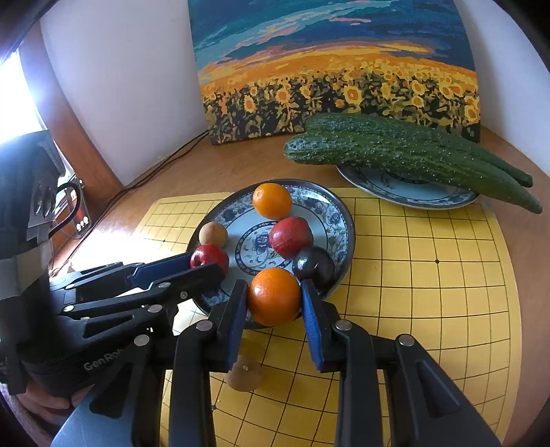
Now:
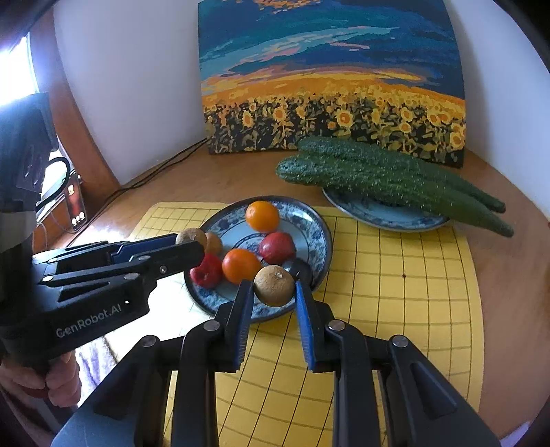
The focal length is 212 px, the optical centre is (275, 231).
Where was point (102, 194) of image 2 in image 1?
[104, 196]
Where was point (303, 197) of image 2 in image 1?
[316, 179]
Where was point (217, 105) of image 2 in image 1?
[216, 93]
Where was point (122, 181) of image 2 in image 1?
[124, 181]
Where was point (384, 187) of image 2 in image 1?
[407, 160]
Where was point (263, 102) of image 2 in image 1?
[264, 85]
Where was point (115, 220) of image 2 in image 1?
[118, 221]
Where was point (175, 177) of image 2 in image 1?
[177, 171]
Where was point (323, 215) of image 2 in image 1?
[341, 197]
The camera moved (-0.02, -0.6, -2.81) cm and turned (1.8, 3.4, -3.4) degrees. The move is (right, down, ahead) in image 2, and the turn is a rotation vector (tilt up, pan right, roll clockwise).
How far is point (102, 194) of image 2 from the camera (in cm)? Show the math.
Same point in image 1: (104, 196)
Lens distortion: too large to triangulate
Depth by eye ≈ 42.9 cm
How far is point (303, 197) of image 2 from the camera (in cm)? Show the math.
Same point in image 1: (316, 179)
Lens distortion: small
Without the rotation = (316, 179) rotated by (-1.8, -3.4, 3.4) degrees = (306, 189)
Parallax in y = 189 − 197 = -8 px, too small to triangulate
Depth by eye ≈ 26.4 cm
